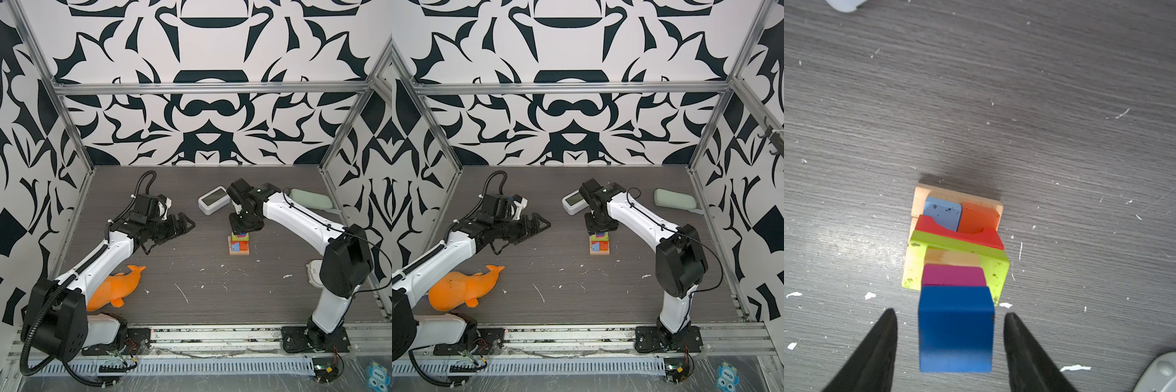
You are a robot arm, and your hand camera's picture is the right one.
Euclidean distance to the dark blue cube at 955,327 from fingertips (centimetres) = 0.9
